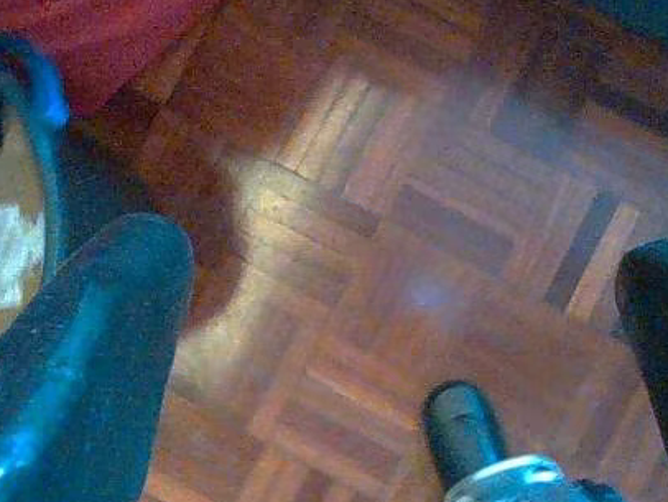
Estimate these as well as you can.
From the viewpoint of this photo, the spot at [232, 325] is 67.4 centimetres away.
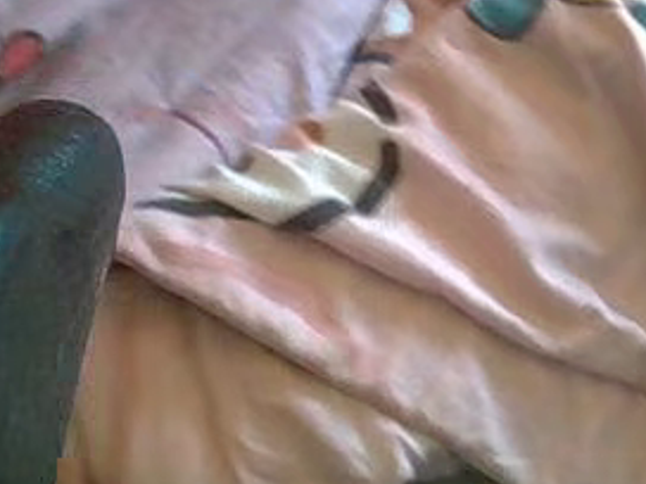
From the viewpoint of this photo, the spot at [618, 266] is 40.1 centimetres away.
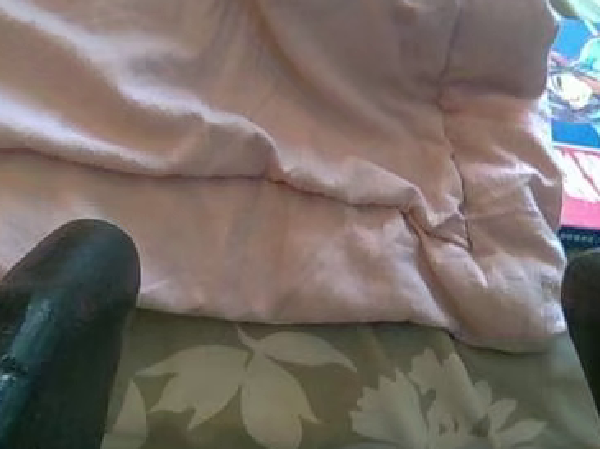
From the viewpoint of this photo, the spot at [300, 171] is 26.3 centimetres away.
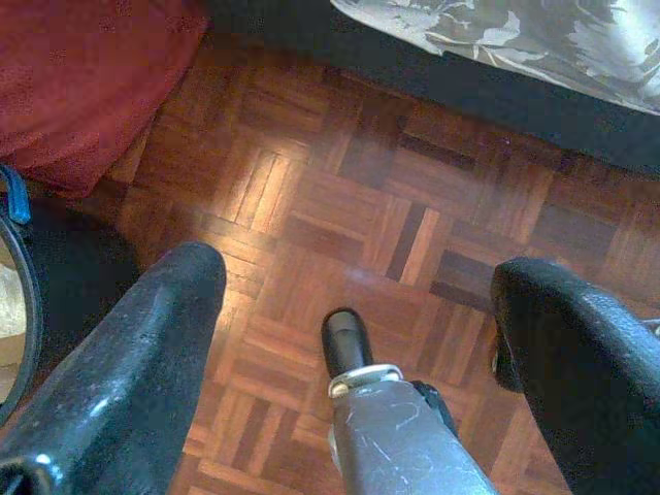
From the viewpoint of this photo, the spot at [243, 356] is 67.0 centimetres away.
